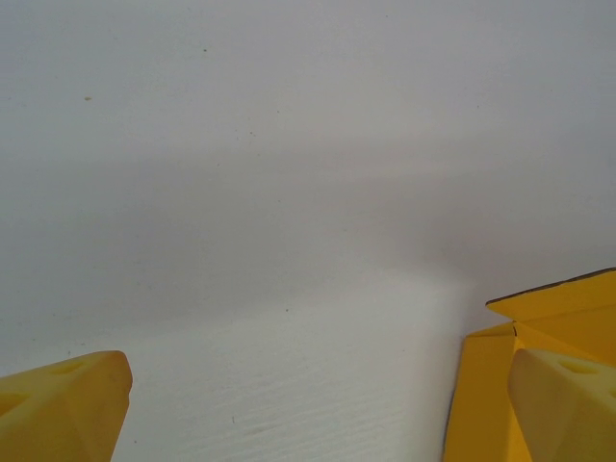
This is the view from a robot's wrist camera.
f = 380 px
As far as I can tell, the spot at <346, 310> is 231 millimetres from the camera.
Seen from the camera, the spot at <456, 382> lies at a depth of 236 millimetres.
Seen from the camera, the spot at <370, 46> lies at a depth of 308 millimetres.
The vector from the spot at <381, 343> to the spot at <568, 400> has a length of 162 millimetres.
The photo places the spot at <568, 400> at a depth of 72 millimetres.
